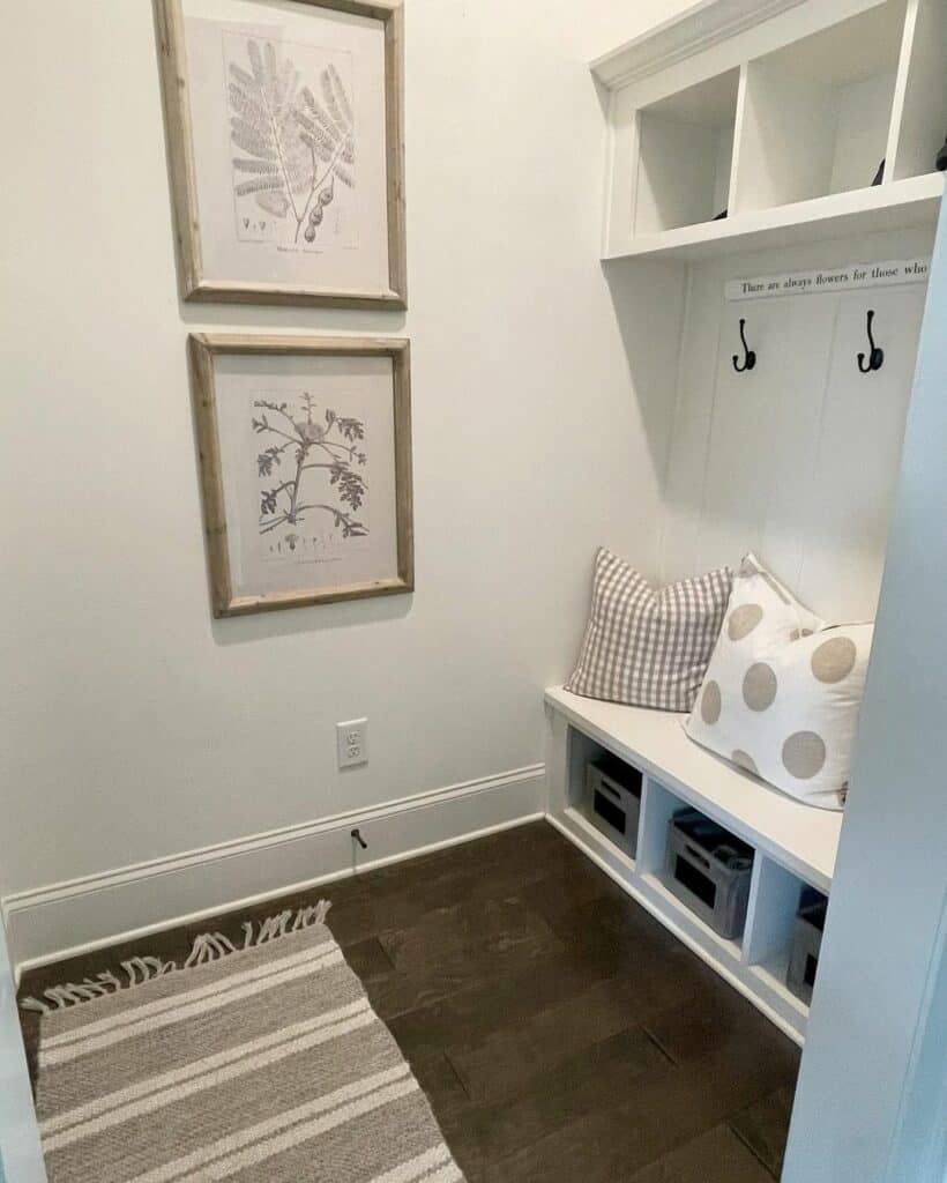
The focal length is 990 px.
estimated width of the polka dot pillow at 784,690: 51 cm
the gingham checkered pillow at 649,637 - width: 46 cm
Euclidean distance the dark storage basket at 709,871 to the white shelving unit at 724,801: 18 cm
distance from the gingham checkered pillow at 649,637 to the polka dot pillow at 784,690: 41 cm
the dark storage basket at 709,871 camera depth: 203 cm
